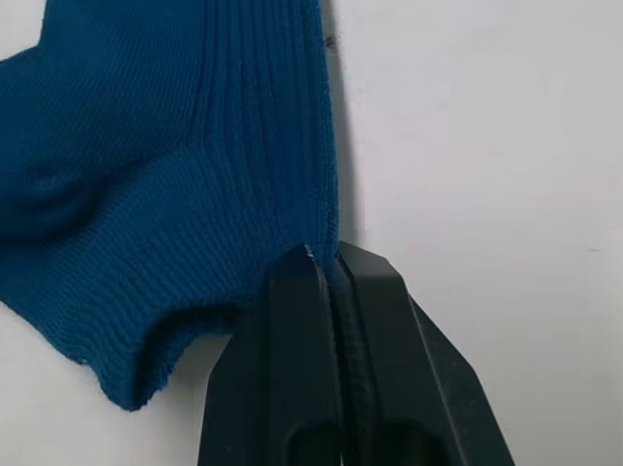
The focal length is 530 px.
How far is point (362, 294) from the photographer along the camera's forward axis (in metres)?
0.073

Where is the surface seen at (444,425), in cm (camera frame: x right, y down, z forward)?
(1.5, 2.1, 6.0)

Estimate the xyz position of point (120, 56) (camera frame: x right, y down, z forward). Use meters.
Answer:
(-0.043, -0.040, 0.114)

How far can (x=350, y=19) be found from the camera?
0.130 meters

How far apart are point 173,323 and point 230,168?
32mm

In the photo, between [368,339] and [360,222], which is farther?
[360,222]

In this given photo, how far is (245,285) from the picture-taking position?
0.092 metres

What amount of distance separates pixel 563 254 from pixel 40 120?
0.111 m

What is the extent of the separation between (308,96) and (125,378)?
64 millimetres

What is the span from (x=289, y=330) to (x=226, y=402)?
1.1 centimetres

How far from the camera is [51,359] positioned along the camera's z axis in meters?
0.103

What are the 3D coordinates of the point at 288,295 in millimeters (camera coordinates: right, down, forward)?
(-3, 8, 71)

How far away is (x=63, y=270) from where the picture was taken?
3.84 inches

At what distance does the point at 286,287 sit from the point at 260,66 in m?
0.057

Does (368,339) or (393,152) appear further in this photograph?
(393,152)

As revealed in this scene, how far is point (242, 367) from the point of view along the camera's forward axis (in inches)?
2.60

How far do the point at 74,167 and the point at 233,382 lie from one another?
2.40 inches

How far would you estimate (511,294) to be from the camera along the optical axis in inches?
4.21

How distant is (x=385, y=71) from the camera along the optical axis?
0.124 meters

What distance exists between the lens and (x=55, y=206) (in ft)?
0.326
